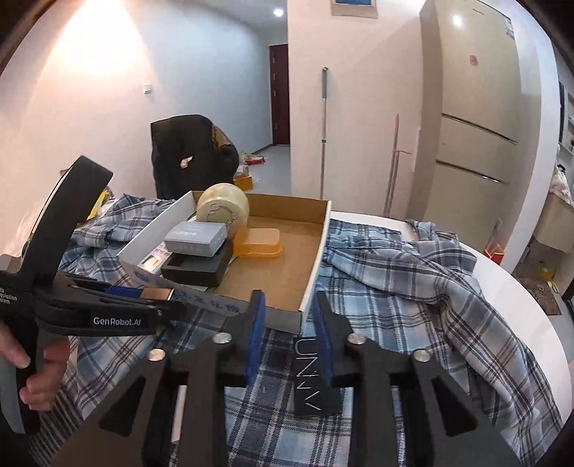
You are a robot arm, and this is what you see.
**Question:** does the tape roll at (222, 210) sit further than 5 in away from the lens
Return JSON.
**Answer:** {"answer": true}

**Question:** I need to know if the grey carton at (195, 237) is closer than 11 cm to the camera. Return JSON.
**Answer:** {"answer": false}

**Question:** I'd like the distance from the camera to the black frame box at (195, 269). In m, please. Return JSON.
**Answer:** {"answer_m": 0.21}

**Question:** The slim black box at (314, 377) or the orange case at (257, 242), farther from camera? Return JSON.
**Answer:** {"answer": "orange case"}

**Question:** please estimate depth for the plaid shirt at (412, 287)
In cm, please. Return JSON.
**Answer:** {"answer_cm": 21}

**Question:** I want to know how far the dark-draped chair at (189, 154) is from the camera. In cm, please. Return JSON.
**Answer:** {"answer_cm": 130}

